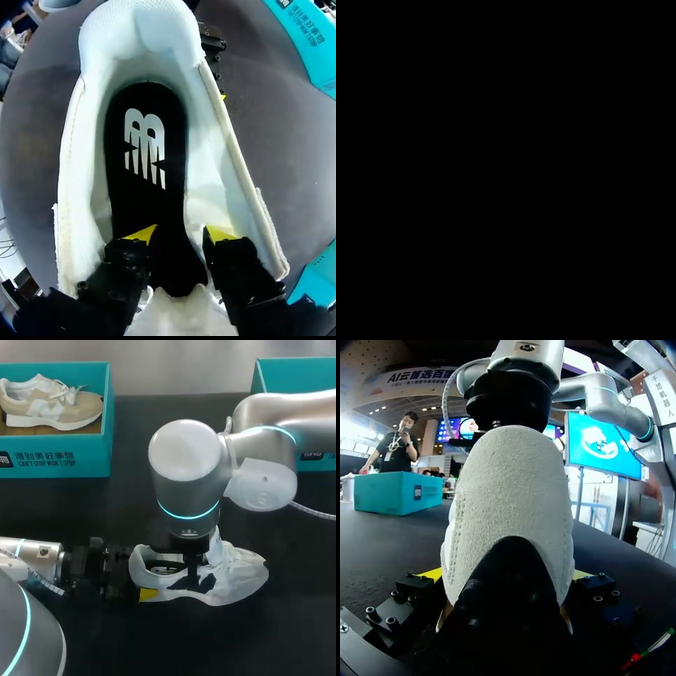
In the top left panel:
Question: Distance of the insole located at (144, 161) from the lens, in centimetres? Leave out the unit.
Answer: 10.5

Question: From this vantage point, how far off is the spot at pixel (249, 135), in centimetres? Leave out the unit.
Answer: 15.0

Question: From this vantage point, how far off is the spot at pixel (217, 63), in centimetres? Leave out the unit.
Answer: 10.2

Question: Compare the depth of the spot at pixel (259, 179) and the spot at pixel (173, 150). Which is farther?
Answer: spot at pixel (259, 179)

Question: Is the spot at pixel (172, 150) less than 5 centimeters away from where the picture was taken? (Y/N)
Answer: N

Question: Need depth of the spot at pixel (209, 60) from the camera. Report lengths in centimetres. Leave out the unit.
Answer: 10.0

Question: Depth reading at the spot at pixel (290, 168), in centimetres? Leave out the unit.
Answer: 15.4

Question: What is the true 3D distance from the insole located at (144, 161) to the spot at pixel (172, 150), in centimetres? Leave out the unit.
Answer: 2.1

